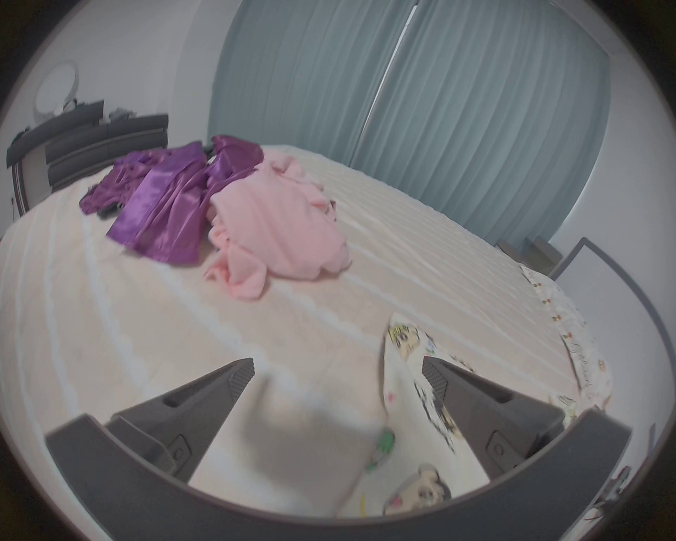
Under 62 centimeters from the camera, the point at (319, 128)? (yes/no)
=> no
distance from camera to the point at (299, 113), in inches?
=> 44.1 inches
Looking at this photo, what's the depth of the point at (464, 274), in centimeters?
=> 37.9 centimeters
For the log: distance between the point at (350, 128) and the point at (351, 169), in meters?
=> 0.442 meters
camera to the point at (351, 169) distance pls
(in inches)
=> 36.6 inches
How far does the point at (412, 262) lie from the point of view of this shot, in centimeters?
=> 32.9 centimeters
